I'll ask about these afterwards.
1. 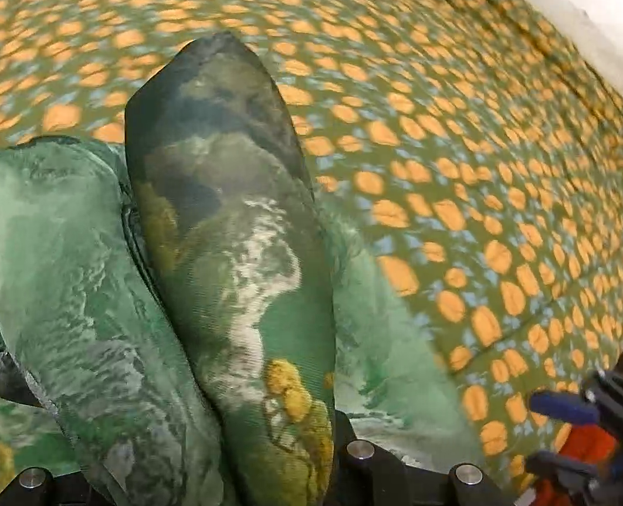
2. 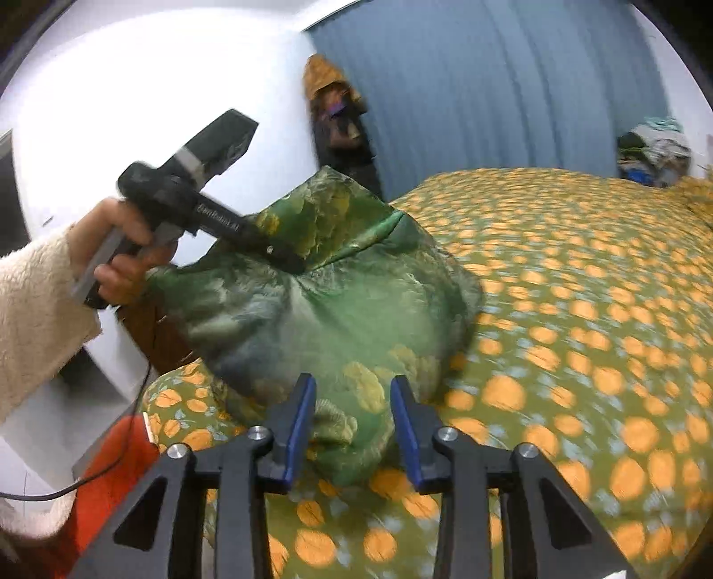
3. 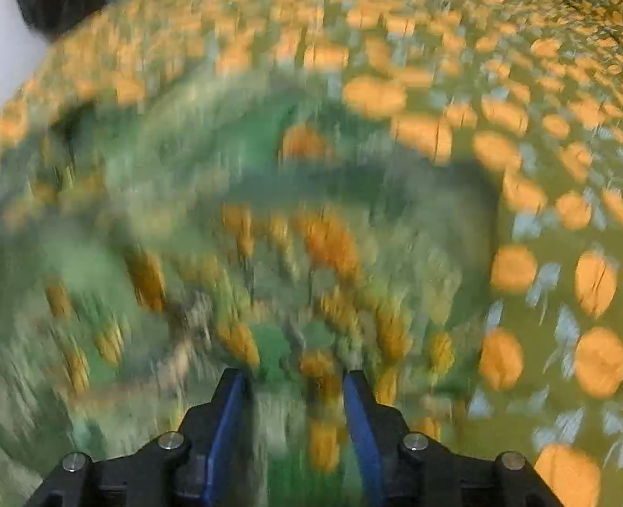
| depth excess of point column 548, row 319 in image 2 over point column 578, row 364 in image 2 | 8cm |
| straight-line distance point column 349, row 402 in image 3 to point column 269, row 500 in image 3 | 4cm |
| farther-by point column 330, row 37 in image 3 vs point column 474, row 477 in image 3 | 28cm |
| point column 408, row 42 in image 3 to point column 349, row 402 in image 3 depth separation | 24cm |
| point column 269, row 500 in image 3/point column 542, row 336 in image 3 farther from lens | point column 542, row 336 in image 3 |
